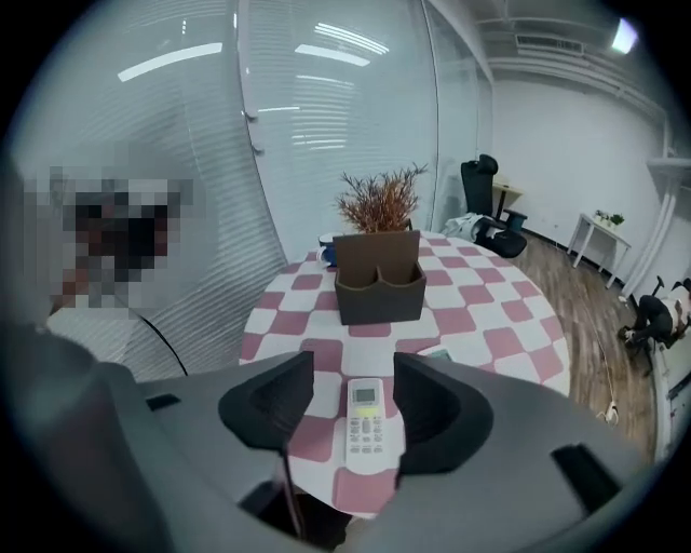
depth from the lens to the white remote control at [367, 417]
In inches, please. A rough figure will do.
7 inches from the camera.

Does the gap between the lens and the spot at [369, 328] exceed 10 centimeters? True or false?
true

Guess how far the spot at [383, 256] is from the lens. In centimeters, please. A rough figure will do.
Looks like 30 centimeters.

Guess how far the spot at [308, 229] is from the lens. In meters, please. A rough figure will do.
0.61 meters.

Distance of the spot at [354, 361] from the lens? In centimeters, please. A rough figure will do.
Somewhere near 26 centimeters.

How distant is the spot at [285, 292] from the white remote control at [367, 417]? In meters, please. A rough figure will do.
Roughly 0.35 meters.

